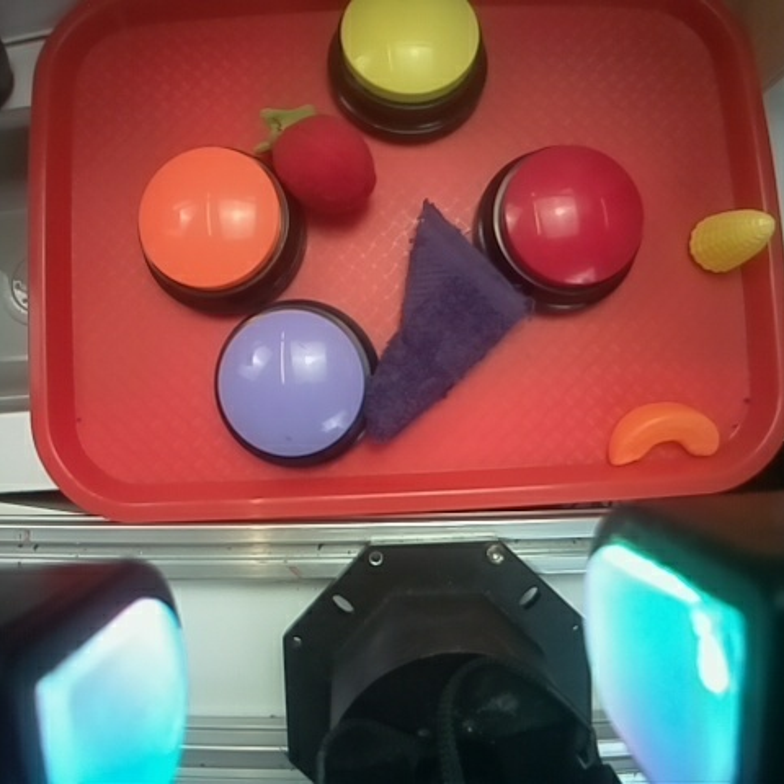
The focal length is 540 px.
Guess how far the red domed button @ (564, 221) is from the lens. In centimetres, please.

Close to 26 centimetres.

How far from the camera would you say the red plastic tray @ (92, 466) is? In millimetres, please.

I'd estimate 281 millimetres.

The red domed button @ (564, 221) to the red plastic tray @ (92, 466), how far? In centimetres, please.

About 27 centimetres apart.

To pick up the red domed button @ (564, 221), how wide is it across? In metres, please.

Approximately 0.07 metres.

